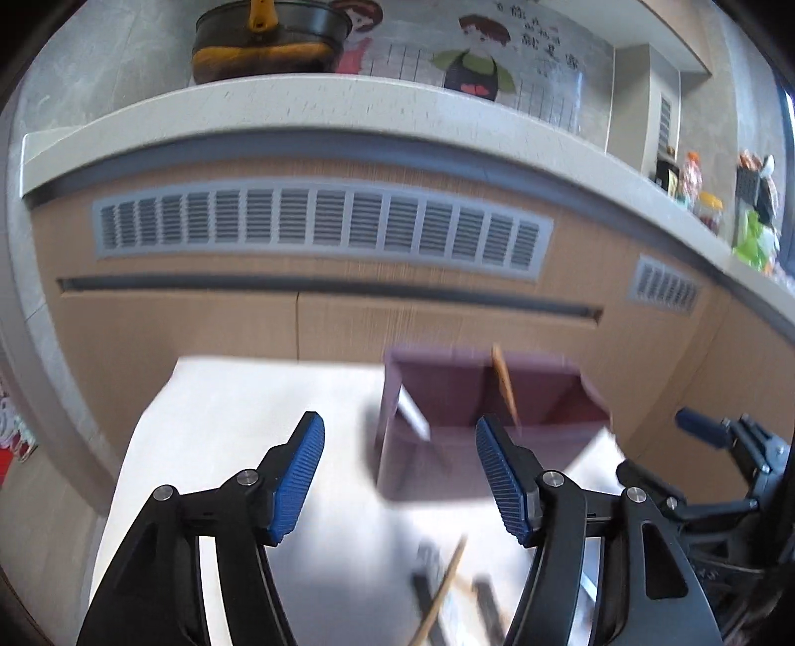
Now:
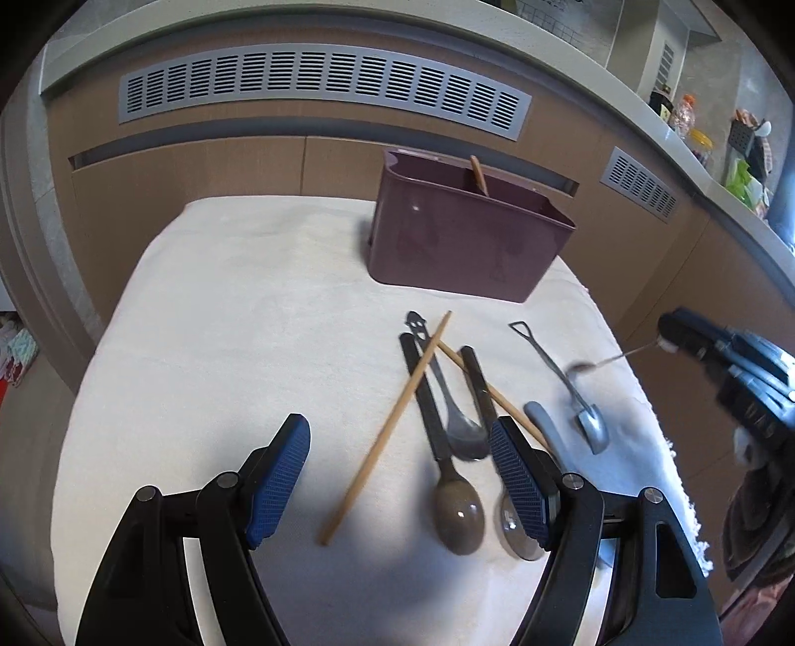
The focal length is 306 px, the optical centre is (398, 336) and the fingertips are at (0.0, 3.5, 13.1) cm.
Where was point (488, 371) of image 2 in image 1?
[503, 597]
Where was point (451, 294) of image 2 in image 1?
[468, 508]
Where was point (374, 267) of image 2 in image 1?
[382, 485]
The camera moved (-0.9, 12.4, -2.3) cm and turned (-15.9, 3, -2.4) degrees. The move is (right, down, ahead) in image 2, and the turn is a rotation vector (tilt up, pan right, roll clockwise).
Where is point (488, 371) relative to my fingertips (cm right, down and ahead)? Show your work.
Match in image 1: (503, 597)
Lens distortion: too large to triangulate
Depth ≈ 23.8 cm
Right of the camera ≈ 7.2 cm
Down from the camera ≈ 2.8 cm
Offset = (right, down, depth) - fingertips = (7.2, 2.8, 23.8) - (0.0, 3.5, 13.1) = (7.2, -0.7, 10.7) cm
Would the fingertips close on that exact spot? no
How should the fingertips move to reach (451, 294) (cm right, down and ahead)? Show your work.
Match in image 1: (468, 508)
Lens distortion: too large to triangulate
Depth ≈ 29.5 cm
Right of the camera = (x - centre x) · depth / focal length = (451 - 398) · 29.5 / 306 = 5.1 cm
Down from the camera = (y - centre y) · depth / focal length = (294 - 336) · 29.5 / 306 = -4.0 cm
Offset = (right, down, depth) - fingertips = (5.1, -4.0, 29.5) - (0.0, 3.5, 13.1) = (5.1, -7.5, 16.4) cm
Would the fingertips close on that exact spot? no
